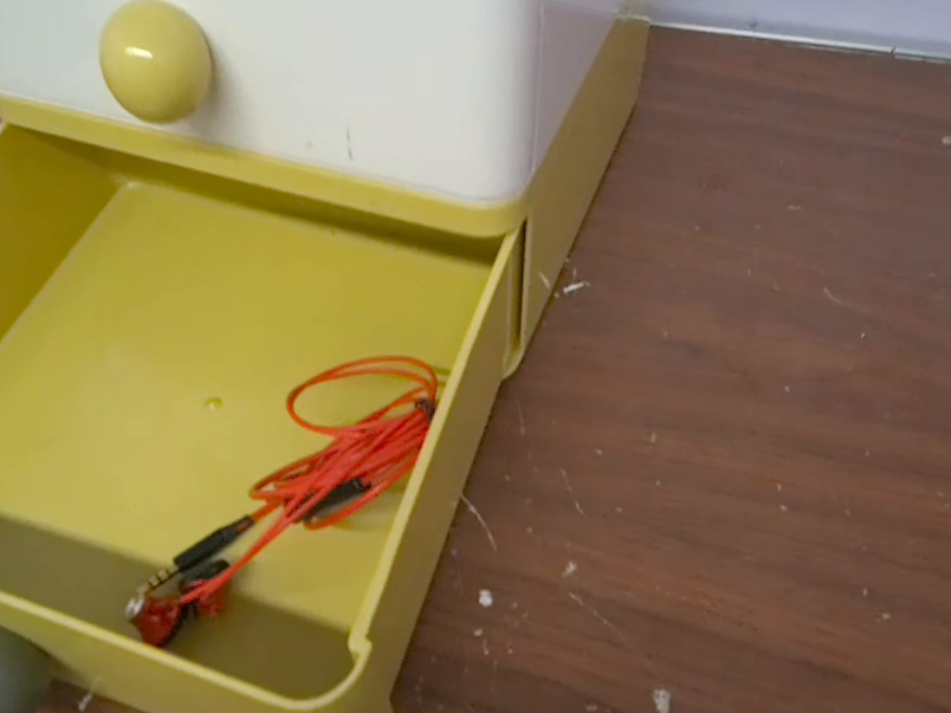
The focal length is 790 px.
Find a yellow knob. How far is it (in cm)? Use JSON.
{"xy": [155, 59], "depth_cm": 21.2}
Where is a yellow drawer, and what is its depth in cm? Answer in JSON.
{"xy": [20, 414], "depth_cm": 29.1}
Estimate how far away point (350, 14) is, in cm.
19.9
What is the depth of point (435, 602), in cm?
24.8
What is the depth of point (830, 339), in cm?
30.2
